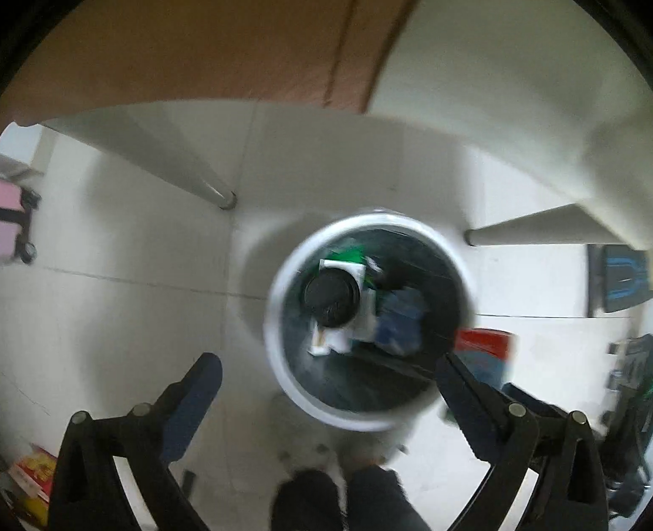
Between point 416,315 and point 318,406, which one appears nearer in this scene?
point 318,406

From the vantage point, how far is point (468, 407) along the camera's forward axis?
7.4 centimetres

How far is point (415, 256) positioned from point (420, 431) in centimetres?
54.0

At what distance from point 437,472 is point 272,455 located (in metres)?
0.533

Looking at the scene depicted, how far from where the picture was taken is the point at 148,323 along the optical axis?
0.502 metres

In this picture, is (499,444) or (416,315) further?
(416,315)

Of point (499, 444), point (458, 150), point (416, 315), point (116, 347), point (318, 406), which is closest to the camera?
point (499, 444)

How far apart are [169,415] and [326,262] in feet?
1.078

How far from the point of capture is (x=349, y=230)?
1.028ft

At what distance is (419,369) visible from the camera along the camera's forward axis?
325 millimetres

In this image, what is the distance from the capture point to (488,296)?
60.3 cm

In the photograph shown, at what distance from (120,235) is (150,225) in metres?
0.104

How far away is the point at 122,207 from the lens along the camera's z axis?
50.5 cm

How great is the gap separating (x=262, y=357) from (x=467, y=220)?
23.62 inches

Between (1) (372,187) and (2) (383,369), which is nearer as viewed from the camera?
(2) (383,369)

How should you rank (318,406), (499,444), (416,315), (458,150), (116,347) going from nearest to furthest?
(499,444) < (318,406) < (416,315) < (116,347) < (458,150)

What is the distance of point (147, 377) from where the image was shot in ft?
1.608

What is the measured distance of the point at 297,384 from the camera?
0.296 m

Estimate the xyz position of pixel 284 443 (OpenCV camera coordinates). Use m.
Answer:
(-0.095, 0.401, 0.481)

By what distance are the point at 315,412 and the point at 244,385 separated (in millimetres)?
313

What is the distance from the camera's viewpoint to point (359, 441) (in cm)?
49.2

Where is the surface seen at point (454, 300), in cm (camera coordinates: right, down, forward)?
(16.0, 4.2, 29.6)

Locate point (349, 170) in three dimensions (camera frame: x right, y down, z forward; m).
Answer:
(0.053, -0.216, 0.561)
